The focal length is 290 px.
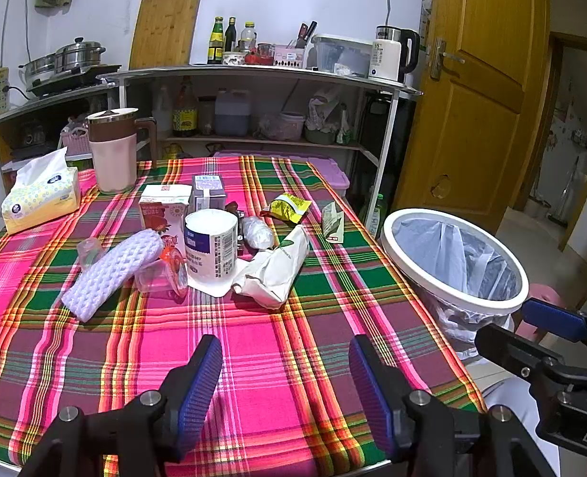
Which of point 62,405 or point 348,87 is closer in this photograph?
point 62,405

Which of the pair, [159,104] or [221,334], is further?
[159,104]

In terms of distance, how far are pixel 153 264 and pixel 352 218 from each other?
0.281 m

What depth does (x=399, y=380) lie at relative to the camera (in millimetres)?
83

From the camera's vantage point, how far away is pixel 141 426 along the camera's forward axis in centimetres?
5.7

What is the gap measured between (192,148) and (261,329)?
129.8cm

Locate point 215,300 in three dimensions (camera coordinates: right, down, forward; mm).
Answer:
(-71, 56, 255)

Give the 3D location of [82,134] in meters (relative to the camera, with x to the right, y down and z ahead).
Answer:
(-0.794, -0.417, 0.852)

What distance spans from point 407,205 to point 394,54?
672 mm

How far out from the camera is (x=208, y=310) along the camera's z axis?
0.801ft

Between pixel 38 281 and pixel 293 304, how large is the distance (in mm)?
289

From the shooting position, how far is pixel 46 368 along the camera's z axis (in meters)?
0.155

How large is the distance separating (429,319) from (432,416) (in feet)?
0.735

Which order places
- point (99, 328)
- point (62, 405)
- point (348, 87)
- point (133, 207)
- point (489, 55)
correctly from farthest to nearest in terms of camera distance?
1. point (348, 87)
2. point (489, 55)
3. point (133, 207)
4. point (99, 328)
5. point (62, 405)

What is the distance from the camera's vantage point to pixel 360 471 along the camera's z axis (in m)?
0.137

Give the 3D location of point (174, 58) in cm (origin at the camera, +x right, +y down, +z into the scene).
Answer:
(-54.1, -85.1, 109.4)

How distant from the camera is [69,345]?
180 mm

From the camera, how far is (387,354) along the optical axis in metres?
0.222

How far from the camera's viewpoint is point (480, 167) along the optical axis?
1.229 metres

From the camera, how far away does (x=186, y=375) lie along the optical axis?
0.084 metres

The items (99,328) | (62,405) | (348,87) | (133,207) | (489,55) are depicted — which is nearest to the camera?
(62,405)

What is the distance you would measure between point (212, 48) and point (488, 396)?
1.503 meters

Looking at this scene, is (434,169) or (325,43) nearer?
(325,43)
